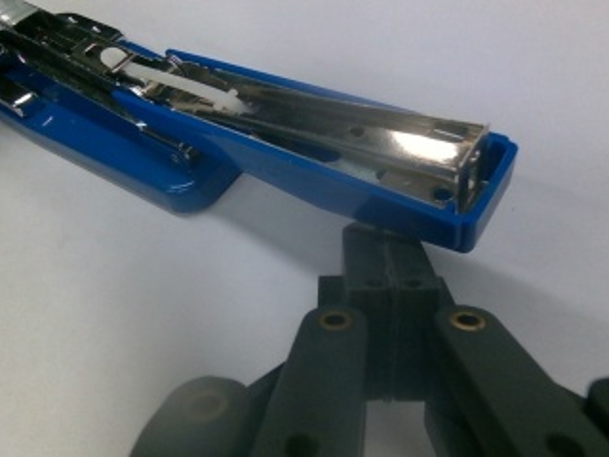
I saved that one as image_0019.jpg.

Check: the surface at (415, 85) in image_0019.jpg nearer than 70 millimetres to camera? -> no
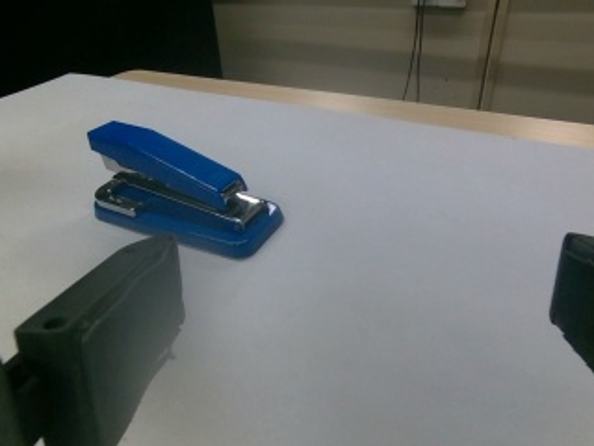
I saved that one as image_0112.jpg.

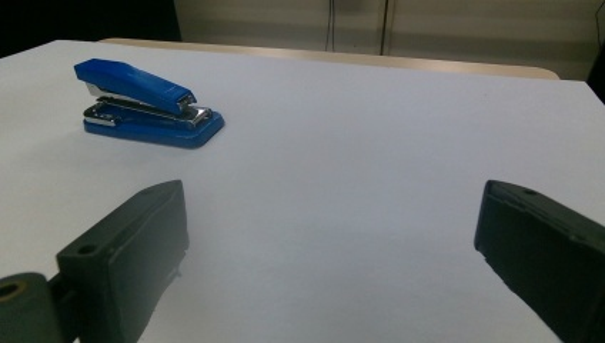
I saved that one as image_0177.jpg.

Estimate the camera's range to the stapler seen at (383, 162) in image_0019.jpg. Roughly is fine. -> 91 millimetres
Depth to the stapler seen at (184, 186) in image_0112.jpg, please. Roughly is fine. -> 250 millimetres
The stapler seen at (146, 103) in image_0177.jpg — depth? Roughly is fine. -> 267 millimetres
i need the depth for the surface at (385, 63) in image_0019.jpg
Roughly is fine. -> 165 millimetres
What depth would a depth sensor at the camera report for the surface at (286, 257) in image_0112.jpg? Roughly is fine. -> 241 millimetres
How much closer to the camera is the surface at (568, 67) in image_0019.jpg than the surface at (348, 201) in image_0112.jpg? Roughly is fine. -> 133 millimetres
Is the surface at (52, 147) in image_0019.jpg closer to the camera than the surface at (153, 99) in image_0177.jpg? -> yes
